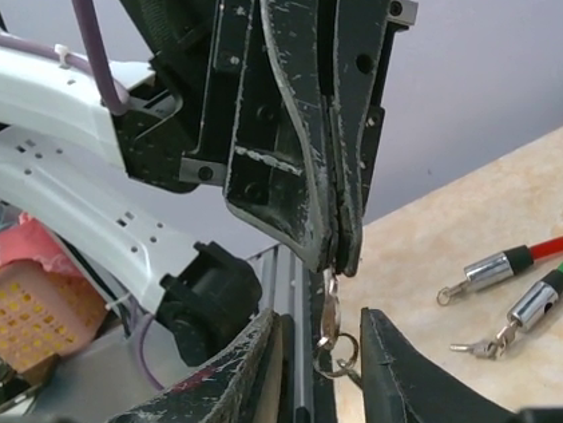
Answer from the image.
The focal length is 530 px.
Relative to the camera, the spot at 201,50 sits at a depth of 28 centimetres.
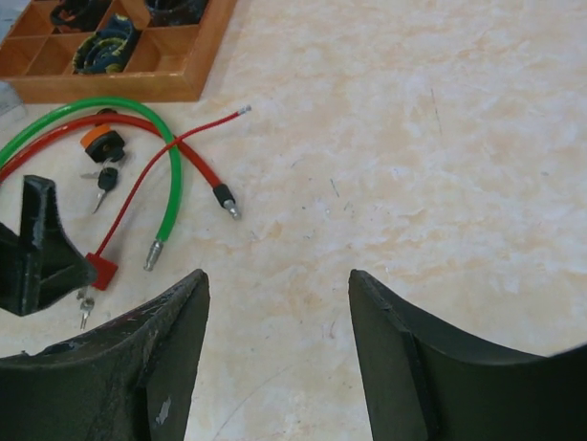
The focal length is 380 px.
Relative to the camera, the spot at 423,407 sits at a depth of 7 centimetres.
